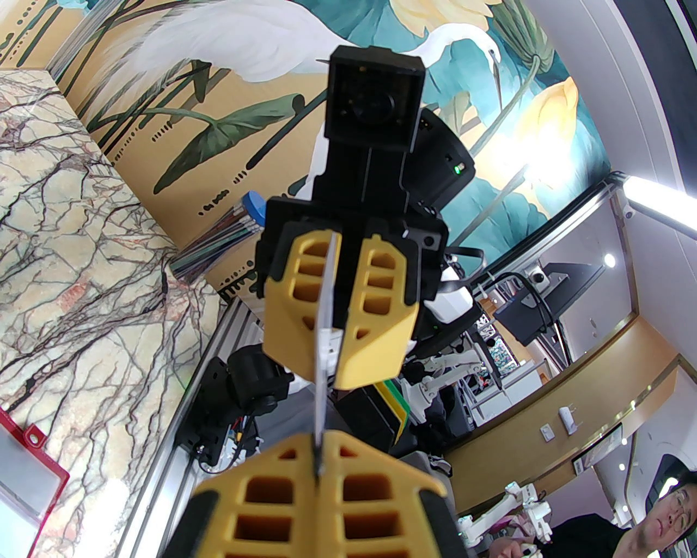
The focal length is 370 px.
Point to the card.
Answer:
(325, 327)

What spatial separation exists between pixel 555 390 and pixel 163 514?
11.133 ft

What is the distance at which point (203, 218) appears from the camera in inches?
28.55

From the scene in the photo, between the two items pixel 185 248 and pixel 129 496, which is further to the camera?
pixel 185 248

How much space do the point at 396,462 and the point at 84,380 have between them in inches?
16.05

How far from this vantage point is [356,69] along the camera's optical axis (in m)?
0.133

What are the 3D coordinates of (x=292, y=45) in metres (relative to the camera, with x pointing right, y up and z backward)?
(-0.044, 0.423, -0.596)

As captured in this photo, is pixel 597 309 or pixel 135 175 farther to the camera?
pixel 597 309

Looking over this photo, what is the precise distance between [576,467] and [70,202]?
3.630 metres

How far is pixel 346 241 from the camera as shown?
18.3cm

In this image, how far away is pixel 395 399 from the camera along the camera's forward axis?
884mm

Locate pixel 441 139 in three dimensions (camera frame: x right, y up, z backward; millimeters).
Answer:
(85, 86, -223)

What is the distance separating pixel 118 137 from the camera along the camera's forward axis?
0.658 meters

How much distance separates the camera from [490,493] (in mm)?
2387

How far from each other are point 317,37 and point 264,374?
59.3cm

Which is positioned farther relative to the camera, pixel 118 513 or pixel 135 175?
pixel 135 175

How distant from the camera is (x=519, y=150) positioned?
647 millimetres

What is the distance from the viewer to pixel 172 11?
22.08 inches
